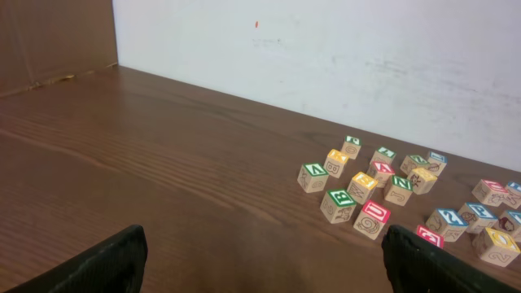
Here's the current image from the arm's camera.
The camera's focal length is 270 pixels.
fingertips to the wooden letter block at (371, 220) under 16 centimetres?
No

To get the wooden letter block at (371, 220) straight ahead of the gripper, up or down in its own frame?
Down

